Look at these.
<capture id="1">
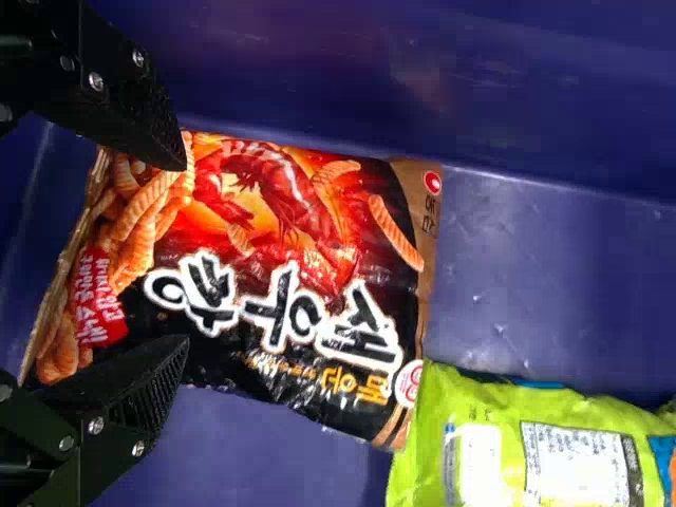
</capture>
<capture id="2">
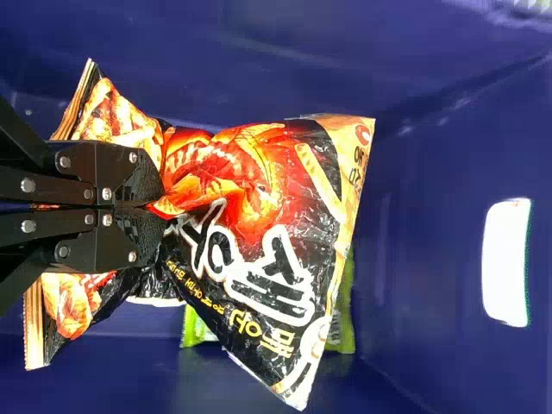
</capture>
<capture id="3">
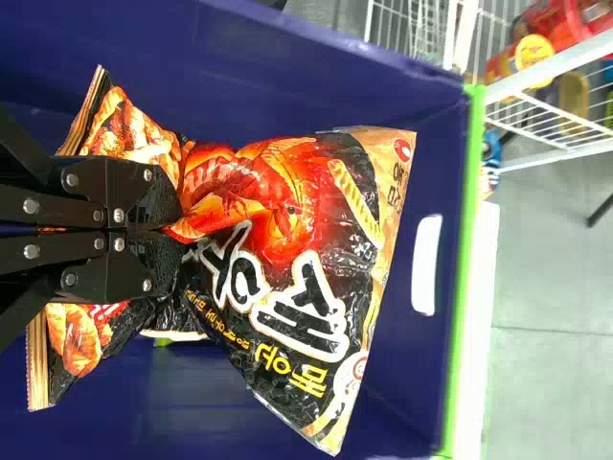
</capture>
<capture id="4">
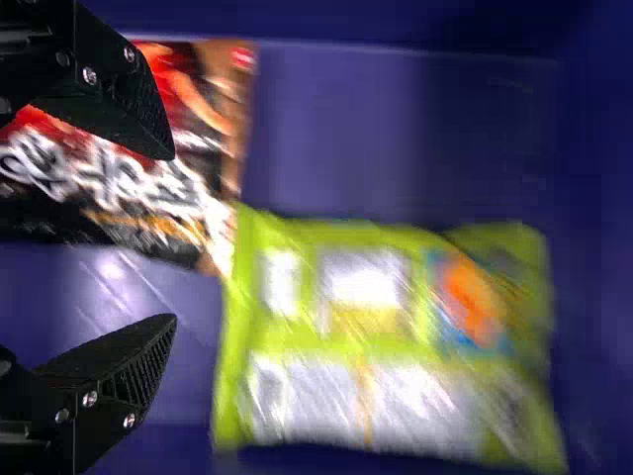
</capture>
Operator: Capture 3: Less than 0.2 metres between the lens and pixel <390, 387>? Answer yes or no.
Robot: Yes.
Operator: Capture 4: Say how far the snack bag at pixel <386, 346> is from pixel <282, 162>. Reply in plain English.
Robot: Straight-line distance, the snack bag at pixel <386, 346> to pixel <282, 162>: 0.156 metres.
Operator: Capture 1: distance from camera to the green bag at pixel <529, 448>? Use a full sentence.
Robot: The camera is separated from the green bag at pixel <529, 448> by 0.227 metres.
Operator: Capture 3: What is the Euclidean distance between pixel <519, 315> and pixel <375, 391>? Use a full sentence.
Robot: Pixel <519, 315> and pixel <375, 391> are 0.236 metres apart.
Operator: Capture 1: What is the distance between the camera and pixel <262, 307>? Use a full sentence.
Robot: In camera coordinates, pixel <262, 307> has a depth of 0.212 metres.
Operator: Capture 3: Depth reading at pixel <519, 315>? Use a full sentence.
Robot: The picture puts pixel <519, 315> at a depth of 0.312 metres.
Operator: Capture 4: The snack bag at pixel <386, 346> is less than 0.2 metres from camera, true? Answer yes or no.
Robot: No.
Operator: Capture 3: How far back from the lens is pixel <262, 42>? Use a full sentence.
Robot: In camera coordinates, pixel <262, 42> has a depth of 0.093 metres.
